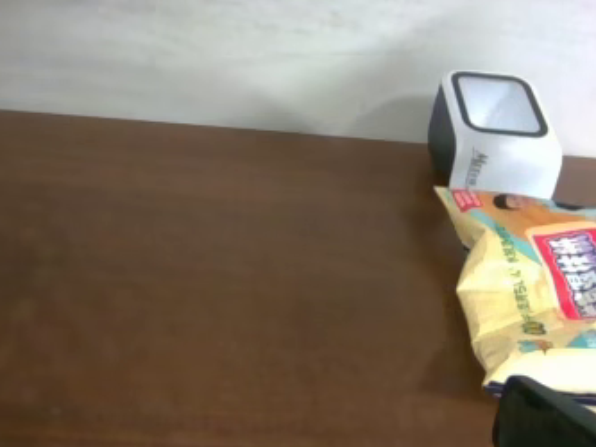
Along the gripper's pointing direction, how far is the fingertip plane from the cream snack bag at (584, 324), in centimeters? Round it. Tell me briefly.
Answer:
18 cm along the approach axis.
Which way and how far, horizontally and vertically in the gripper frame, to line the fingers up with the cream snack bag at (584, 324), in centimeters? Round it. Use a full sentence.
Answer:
It's 20 cm right and 12 cm down in the gripper's frame.
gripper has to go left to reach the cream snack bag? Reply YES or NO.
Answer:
NO.
